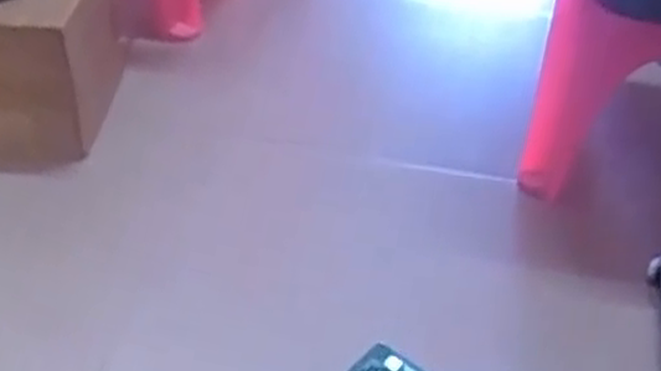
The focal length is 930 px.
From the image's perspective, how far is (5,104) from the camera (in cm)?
143.4

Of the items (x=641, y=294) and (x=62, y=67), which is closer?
(x=641, y=294)

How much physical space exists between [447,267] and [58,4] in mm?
743

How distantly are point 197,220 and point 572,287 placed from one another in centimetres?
71.5

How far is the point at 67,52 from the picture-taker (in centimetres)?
138.4

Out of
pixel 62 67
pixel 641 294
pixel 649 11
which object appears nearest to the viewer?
pixel 649 11

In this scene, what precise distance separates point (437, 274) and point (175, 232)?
1.538ft

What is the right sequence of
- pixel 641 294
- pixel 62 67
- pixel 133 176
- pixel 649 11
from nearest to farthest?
pixel 649 11, pixel 641 294, pixel 62 67, pixel 133 176

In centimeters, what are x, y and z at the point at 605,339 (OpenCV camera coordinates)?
(38.2, 21.3, 126.7)

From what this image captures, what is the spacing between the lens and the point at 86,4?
144.7cm

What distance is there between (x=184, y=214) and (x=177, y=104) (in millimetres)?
190

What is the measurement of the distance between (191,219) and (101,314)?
9.30 inches

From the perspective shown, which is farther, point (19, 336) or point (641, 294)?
point (19, 336)

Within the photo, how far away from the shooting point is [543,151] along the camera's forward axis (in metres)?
1.415

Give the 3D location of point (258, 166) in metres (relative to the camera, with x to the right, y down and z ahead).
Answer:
(-0.126, -0.032, 1.672)

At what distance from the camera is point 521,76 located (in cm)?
229.9

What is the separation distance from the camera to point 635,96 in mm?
1447

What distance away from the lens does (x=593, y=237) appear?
1560 millimetres

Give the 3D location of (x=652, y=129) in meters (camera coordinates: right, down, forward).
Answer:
(0.523, -0.091, 1.497)

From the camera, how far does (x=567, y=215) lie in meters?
1.514

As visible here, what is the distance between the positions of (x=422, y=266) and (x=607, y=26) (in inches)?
22.08

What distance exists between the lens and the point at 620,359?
4.191 ft
